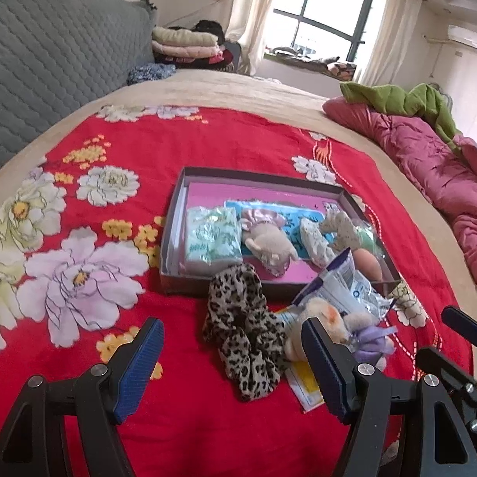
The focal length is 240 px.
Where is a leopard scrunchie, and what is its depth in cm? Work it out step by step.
Pixel: (249, 336)
Edges: (217, 347), (275, 316)
Apparent size = √((275 − 217)² + (347 − 316)²) = 66 px
Real size ≈ 6.1 cm
Depth = focal length × real size / apparent size = 240 × 6.1 / 66 = 22.2 cm
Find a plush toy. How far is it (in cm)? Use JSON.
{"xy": [263, 237], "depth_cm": 26.8}
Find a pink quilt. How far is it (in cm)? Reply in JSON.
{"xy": [405, 137], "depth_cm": 72.5}
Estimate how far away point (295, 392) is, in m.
0.200
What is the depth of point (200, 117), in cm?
55.6
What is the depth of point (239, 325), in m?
0.214
